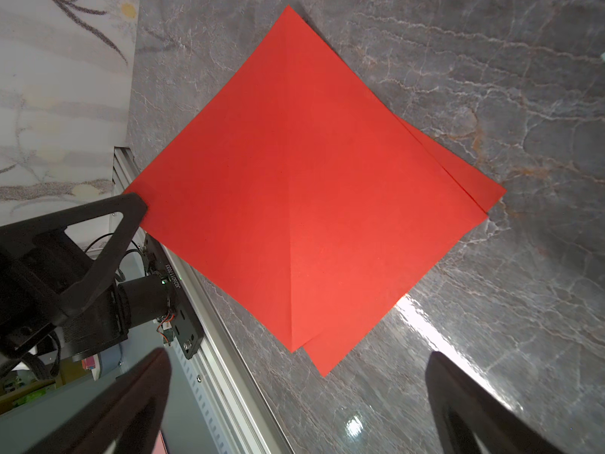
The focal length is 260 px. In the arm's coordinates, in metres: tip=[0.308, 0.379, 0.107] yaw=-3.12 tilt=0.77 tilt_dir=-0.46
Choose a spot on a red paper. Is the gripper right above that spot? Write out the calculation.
Red paper: at (306, 202)
Spot straight below the gripper: (393, 286)
Error right in the picture ≈ -0.070 m
Error up in the picture ≈ 0.050 m
Picture right, in the arm's axes = (cos(yaw), sin(yaw)) = (cos(-3.12), sin(-3.12)) = (-1.000, -0.022)
Picture up, in the arm's axes = (-sin(yaw), cos(yaw)) = (0.022, -1.000)
Move = error right * picture right + error up * picture up = -0.070 * (-1.000, -0.022) + 0.050 * (0.022, -1.000) = (0.071, -0.048) m
Target = tip + move = (0.308, 0.379) + (0.071, -0.048) = (0.379, 0.331) m
Distance to move = sqrt(0.071^2 + (-0.048)^2) = 0.086 m
Lined up (within 0.02 m)? 0.086 >= 0.02, so no
